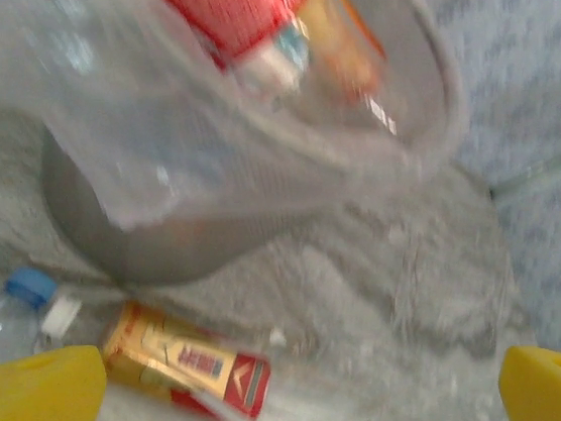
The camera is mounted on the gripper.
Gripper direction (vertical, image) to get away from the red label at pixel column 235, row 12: down.
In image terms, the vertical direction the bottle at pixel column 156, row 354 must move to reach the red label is up.
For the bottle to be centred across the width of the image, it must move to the right.
